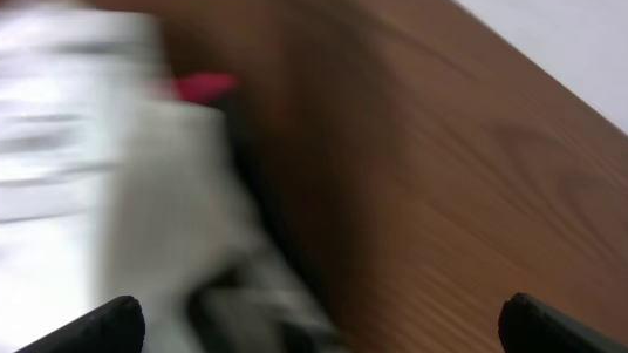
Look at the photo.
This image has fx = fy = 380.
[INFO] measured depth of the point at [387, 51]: 35.9 centimetres
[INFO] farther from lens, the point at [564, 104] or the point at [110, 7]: the point at [564, 104]
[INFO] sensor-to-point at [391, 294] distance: 31.3 centimetres
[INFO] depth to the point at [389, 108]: 34.7 centimetres
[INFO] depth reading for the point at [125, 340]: 8.8 centimetres
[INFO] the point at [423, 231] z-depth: 33.2 centimetres
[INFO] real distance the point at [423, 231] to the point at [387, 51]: 17.1 centimetres
